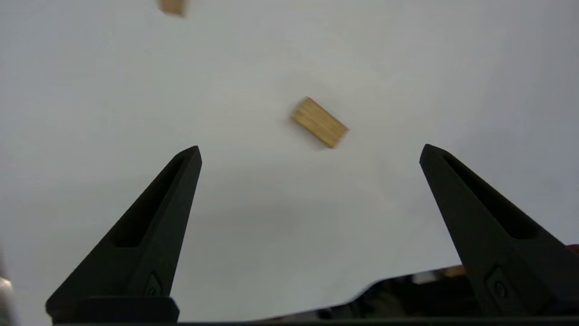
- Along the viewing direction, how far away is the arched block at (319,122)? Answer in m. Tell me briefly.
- The estimated depth of the arched block at (319,122) from the camera is 0.328 metres.
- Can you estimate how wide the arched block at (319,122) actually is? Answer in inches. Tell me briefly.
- From the image, the width of the arched block at (319,122) is estimated at 1.2 inches.
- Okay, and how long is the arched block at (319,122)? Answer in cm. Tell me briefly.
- The longest measurement of the arched block at (319,122) is around 6.4 centimetres.
